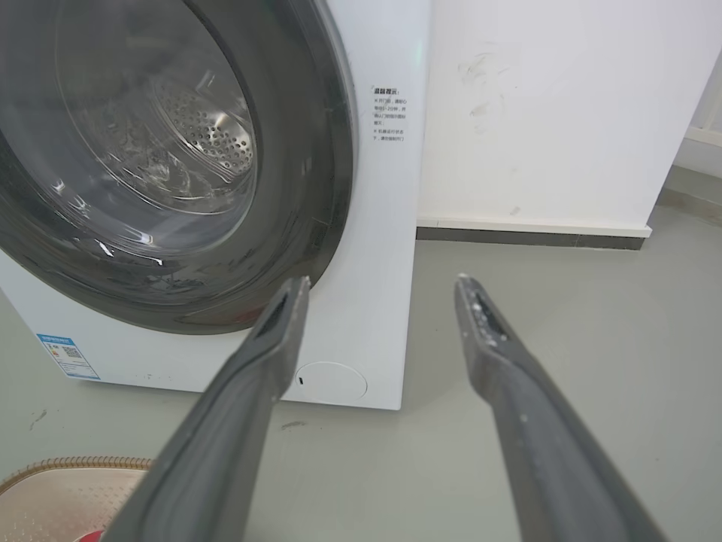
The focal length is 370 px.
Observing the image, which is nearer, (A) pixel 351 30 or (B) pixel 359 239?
(A) pixel 351 30

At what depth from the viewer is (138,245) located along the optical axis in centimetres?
49.2

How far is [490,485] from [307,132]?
0.578 metres

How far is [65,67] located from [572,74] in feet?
3.104

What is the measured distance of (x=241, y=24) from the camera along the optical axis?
0.290 m

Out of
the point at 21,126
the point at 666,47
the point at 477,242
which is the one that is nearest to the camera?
the point at 21,126

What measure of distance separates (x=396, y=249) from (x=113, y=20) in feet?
1.223

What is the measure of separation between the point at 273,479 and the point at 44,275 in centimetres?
44.2

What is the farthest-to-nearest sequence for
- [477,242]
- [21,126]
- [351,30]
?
[477,242]
[21,126]
[351,30]

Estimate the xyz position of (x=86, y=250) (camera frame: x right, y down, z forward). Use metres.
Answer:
(-0.355, -0.027, 0.486)

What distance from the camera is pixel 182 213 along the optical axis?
19.30 inches

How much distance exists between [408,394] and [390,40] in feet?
1.946

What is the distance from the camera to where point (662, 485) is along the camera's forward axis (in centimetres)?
55.6

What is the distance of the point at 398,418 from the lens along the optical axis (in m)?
0.671

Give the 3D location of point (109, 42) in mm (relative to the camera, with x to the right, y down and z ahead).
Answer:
(-264, -240, 387)

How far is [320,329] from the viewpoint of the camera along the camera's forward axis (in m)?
0.541

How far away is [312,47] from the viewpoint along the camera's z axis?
27.3 centimetres

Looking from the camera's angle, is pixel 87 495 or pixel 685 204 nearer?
pixel 87 495

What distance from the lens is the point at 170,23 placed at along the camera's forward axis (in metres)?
0.358

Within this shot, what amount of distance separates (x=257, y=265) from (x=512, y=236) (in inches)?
34.38

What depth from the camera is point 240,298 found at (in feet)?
1.486

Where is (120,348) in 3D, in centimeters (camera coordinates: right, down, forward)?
(-40.5, 13.0, 63.5)
